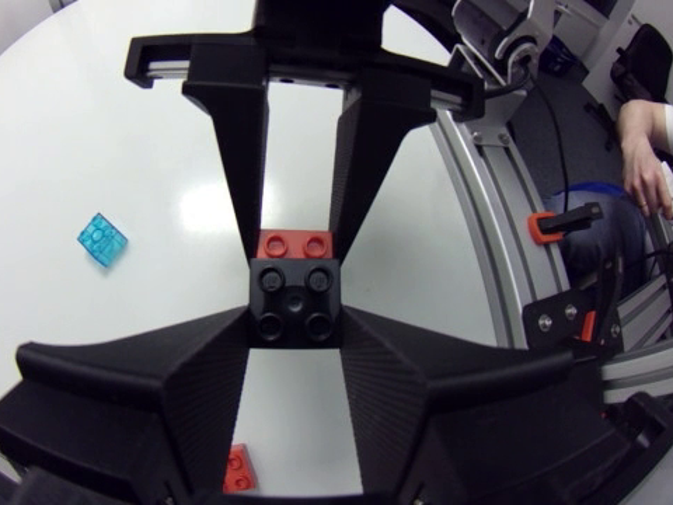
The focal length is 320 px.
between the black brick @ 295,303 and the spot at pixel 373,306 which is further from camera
spot at pixel 373,306
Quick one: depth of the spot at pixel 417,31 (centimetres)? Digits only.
41.5
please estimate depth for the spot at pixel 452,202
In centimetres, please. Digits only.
29.3
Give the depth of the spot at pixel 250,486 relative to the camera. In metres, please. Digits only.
0.165
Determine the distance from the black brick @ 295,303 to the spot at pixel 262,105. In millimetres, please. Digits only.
71
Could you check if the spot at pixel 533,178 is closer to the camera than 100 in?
Yep
